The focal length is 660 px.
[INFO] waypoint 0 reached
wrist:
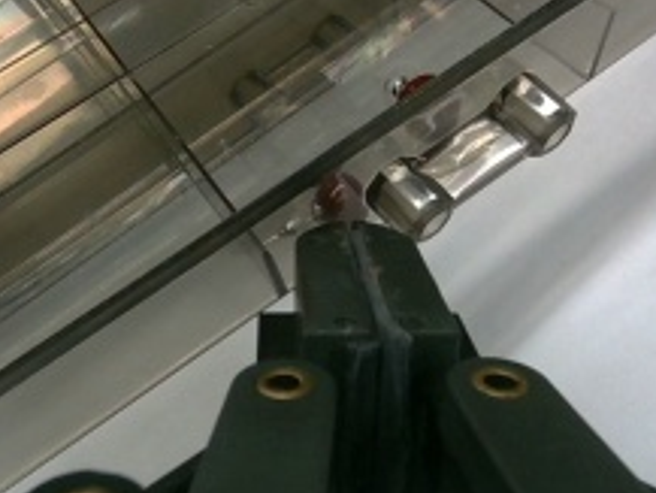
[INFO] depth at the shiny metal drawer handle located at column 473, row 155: 100mm
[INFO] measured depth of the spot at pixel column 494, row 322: 146mm
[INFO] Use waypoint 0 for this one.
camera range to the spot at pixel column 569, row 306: 146mm
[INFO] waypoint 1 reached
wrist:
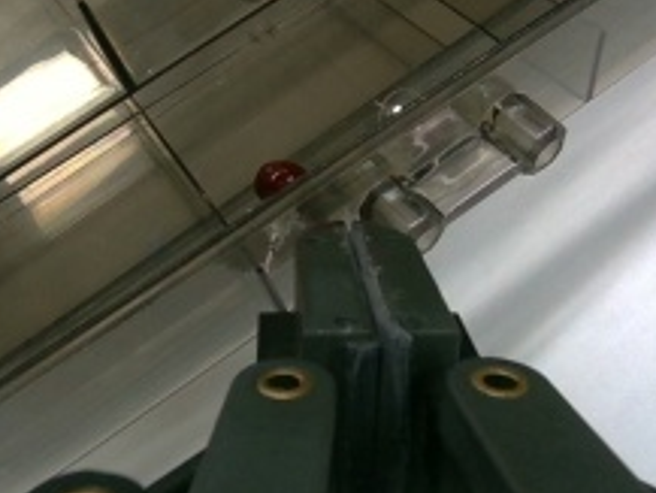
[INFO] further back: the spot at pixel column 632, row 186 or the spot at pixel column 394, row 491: the spot at pixel column 632, row 186
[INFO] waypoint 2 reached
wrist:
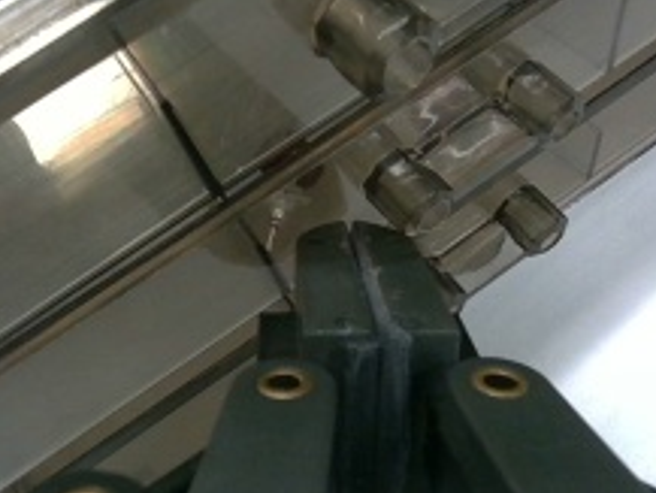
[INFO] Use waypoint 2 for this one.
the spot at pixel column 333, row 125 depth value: 89mm
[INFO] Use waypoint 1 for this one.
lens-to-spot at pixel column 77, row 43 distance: 95mm
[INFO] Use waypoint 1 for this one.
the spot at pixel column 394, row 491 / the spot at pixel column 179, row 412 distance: 80mm
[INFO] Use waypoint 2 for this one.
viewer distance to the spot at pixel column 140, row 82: 68mm
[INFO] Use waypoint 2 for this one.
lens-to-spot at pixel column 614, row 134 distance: 140mm
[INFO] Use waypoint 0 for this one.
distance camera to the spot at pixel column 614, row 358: 139mm
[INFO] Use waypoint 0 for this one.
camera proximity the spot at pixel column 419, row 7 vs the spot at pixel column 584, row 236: the spot at pixel column 584, row 236
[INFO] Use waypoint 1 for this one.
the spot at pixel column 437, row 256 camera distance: 165mm
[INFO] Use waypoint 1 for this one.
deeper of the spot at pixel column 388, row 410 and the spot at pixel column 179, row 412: the spot at pixel column 179, row 412
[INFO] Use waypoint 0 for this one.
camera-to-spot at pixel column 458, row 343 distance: 78mm
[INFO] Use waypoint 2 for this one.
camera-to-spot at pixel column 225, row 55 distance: 71mm
